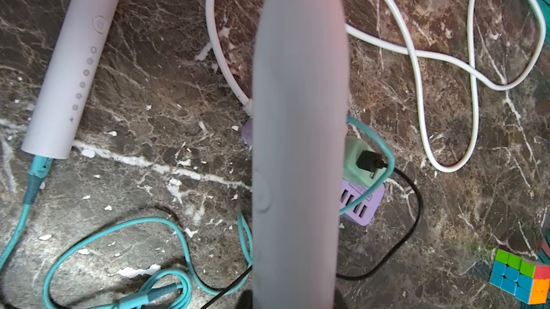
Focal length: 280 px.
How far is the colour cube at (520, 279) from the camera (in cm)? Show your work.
Real size ≈ 5.5 cm
Edges: (515, 296), (527, 260)
Size in the image = √((527 - 515)² + (296 - 260)²) = 38 px
Depth = focal length × real size / size in the image = 280 × 5.5 / 38 = 40.5 cm
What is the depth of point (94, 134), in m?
0.202
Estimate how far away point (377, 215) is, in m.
0.335
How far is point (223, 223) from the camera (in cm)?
25.1
